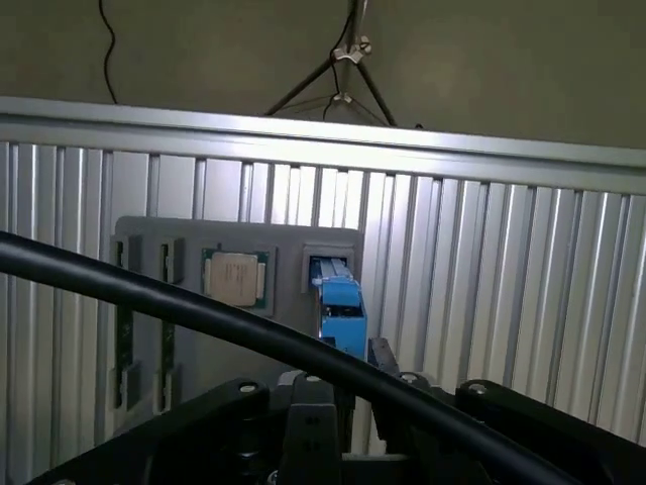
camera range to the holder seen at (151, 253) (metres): 0.33
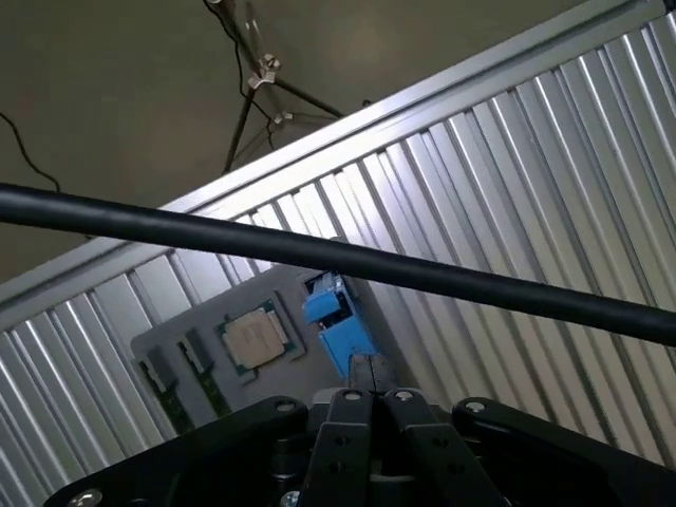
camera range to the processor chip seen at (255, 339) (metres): 0.34
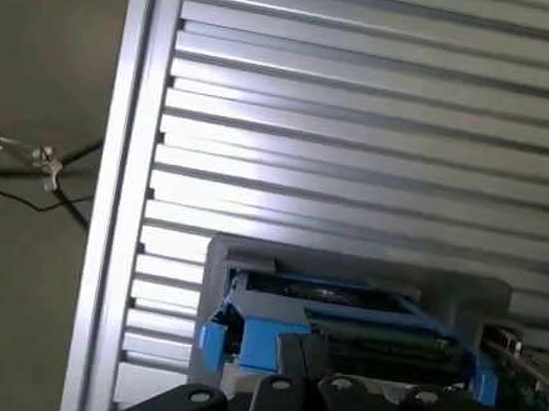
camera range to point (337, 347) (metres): 0.20
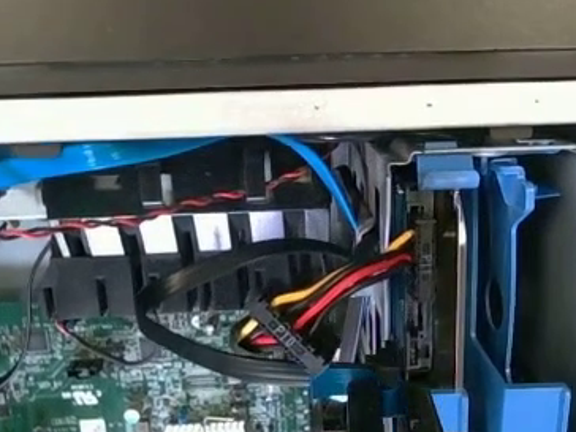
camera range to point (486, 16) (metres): 0.15
